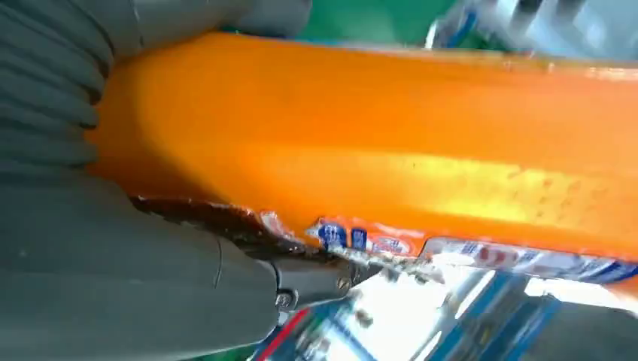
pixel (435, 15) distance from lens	83.0 cm.
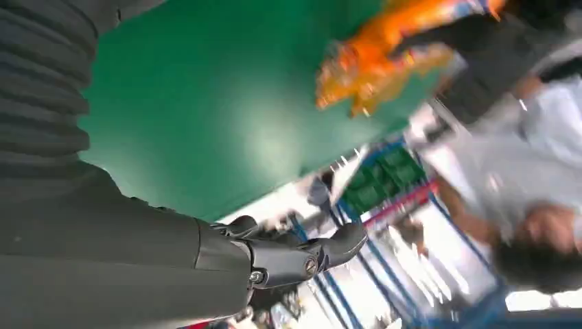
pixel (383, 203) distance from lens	295.2 cm.
